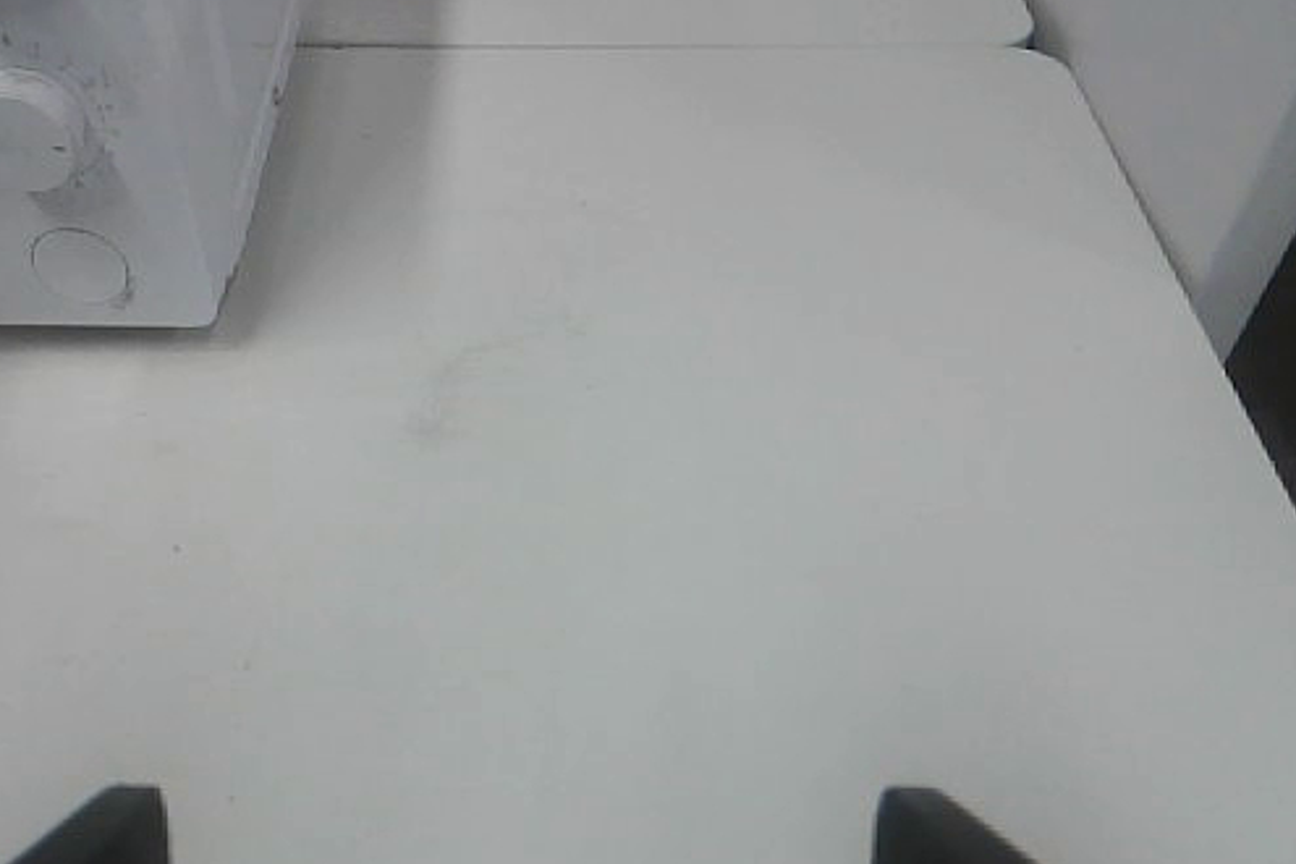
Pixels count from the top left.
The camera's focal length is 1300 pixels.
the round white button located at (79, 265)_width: 3 cm
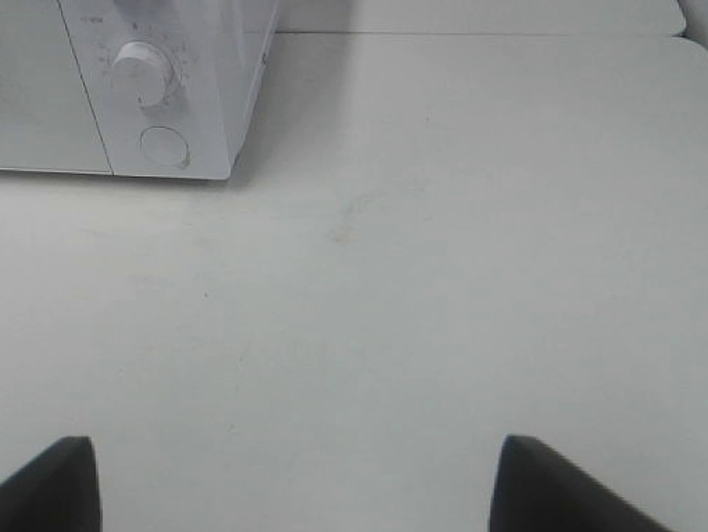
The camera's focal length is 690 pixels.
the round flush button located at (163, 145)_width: 4 cm
